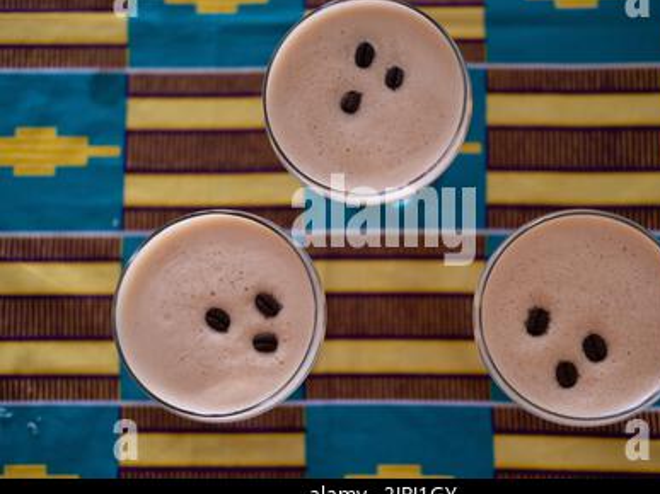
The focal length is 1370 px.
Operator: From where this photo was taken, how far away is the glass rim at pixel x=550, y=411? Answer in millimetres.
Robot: About 594 mm.
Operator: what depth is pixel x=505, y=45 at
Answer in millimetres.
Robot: That's 644 mm.
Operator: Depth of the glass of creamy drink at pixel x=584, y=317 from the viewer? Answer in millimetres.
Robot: It's about 596 mm away.
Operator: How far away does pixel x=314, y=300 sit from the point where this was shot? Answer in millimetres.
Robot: Pixel x=314, y=300 sits about 599 mm away.
